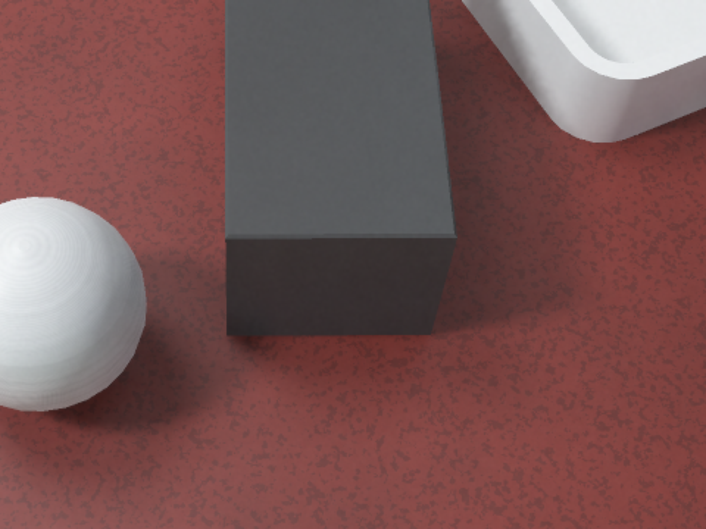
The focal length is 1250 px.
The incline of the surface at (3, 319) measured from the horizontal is 37 degrees.
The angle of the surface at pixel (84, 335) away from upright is 34 degrees.
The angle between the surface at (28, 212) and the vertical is 63 degrees.
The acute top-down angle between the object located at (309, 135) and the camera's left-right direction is 87 degrees.
